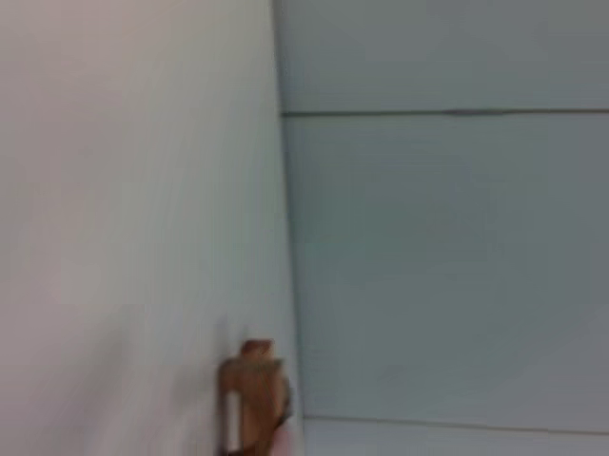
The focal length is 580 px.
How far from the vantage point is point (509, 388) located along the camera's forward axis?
65.6 centimetres

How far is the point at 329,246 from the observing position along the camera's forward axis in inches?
23.72

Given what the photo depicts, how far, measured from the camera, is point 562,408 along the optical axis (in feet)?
2.168

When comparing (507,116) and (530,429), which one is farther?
(530,429)

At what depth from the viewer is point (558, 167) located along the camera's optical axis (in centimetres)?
55.7

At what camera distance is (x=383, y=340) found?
25.32 inches

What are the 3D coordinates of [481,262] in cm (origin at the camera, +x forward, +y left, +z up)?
(59.0, -18.6, -3.3)

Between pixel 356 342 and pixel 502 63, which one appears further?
pixel 356 342

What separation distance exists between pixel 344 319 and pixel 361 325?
19 mm

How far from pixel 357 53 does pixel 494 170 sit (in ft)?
0.570

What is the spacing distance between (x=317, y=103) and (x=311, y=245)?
0.146m

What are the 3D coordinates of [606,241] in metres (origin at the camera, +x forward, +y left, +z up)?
(0.577, -0.304, -0.011)

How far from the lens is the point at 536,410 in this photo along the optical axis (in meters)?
0.667

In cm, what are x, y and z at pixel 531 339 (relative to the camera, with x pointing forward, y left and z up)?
(62.3, -24.8, -11.7)

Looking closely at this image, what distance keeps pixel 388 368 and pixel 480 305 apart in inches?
5.00

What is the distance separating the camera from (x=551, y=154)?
553 mm

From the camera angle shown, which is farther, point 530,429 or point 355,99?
point 530,429

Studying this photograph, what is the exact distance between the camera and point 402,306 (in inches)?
24.46

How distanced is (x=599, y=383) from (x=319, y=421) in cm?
31.8

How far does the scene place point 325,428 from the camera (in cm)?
70.8

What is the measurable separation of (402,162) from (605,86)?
19.4 cm
